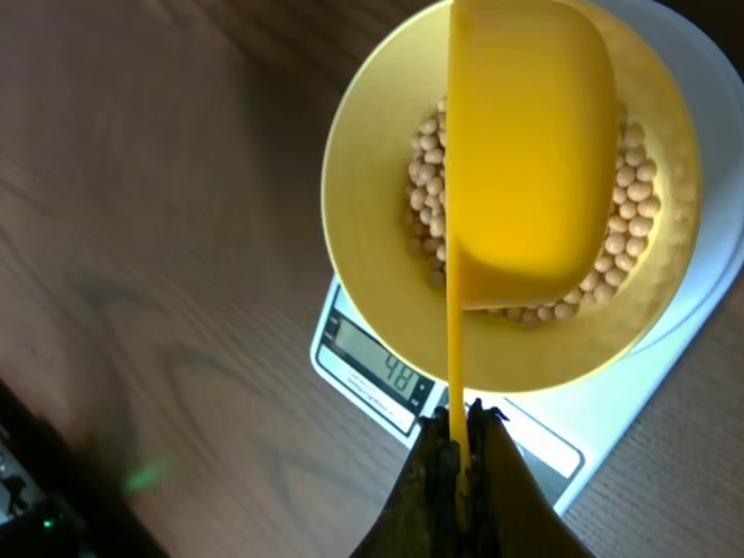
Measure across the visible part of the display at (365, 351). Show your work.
Actual size ≈ 5.0 cm
Opposite edges: (338, 331), (414, 388)
Apparent size = sqrt((414 - 338)^2 + (388 - 331)^2) = 95 px
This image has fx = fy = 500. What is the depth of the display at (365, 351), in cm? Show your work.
Distance = focal length * actual size / apparent size = 500 * 5.0 / 95 = 26.3 cm
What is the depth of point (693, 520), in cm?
21.3
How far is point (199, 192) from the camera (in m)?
0.323
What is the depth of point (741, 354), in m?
0.197
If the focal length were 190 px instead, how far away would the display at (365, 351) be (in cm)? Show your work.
Distance = focal length * actual size / apparent size = 190 * 5.0 / 95 = 10.0 cm
